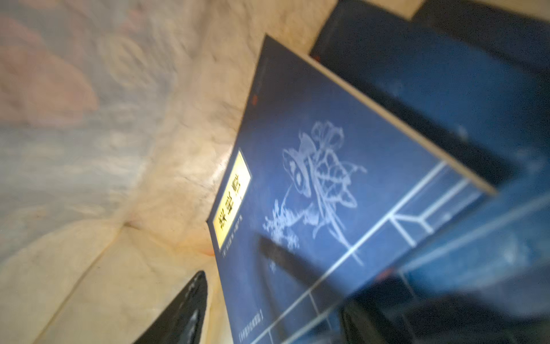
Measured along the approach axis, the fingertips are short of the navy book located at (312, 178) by 1.5 cm.
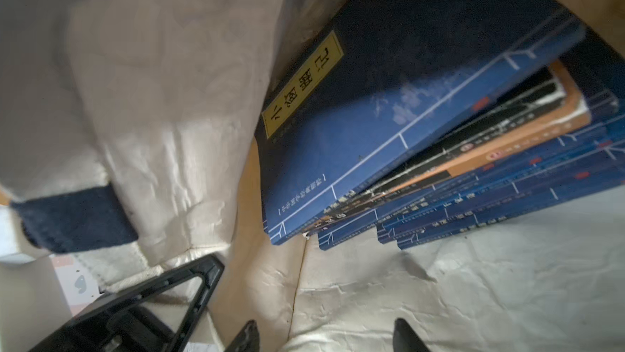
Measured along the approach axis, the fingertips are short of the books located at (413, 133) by 6.1 cm.
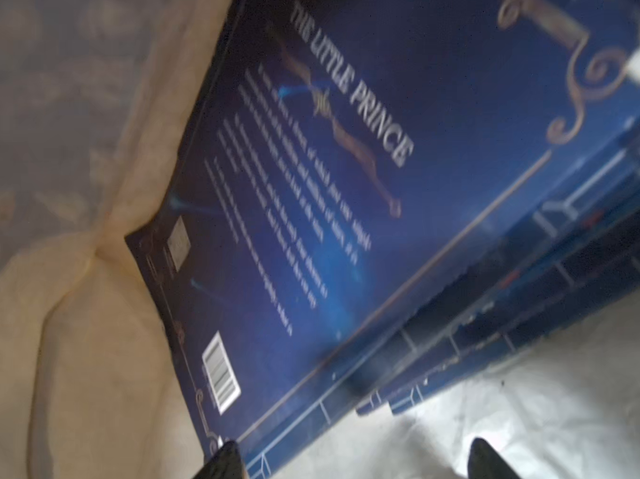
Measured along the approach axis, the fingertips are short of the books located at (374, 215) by 3.7 cm.
